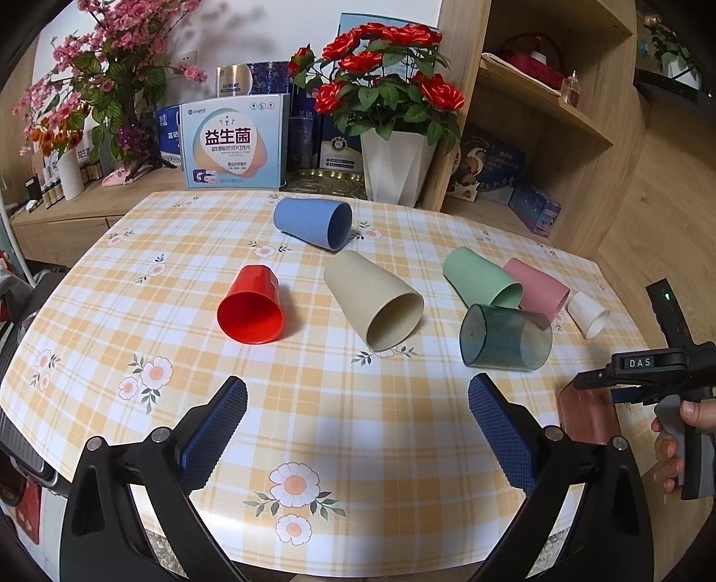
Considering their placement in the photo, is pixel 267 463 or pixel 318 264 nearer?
pixel 267 463

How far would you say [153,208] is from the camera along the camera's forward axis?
17.56 inches

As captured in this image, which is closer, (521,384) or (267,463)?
(267,463)

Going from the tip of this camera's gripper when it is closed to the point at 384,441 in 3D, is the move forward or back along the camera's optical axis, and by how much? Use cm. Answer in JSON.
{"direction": "forward", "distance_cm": 7.9}

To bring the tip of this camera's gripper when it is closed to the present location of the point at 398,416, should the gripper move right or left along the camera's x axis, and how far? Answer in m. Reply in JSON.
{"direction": "right", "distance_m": 0.038}

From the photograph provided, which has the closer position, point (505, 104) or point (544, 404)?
point (544, 404)

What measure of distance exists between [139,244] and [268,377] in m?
0.349

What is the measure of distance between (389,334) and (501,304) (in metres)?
0.169

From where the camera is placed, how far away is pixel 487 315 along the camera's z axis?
0.821 feet

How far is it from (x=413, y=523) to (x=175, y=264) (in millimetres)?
415

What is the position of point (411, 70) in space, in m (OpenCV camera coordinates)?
(0.132, -0.541, 0.483)

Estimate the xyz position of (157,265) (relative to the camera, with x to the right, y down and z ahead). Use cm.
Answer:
(-29.1, -4.6, 32.4)

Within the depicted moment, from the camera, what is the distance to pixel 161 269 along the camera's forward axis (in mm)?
319

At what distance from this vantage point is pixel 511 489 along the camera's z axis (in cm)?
17.7

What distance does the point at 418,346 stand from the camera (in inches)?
11.49

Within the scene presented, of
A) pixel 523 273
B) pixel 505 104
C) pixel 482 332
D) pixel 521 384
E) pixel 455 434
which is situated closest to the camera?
pixel 455 434

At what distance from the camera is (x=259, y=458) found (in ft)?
0.600

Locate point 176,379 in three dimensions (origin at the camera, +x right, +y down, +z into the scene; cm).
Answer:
(-17.3, 7.9, 21.5)

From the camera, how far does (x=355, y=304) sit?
26.0 centimetres

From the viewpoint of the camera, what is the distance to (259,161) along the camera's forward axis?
0.562m

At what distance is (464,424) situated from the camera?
0.227 metres

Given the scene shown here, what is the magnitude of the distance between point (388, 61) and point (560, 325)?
0.497 metres

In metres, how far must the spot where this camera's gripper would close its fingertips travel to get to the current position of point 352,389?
0.124

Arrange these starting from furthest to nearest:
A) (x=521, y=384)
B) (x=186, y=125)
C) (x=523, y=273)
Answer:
(x=186, y=125), (x=523, y=273), (x=521, y=384)

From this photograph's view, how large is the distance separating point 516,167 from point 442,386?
31.38 inches

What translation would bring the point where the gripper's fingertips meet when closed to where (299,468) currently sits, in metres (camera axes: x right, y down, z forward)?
(-0.044, 0.099, 0.053)

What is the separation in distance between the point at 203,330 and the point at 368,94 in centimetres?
40.2
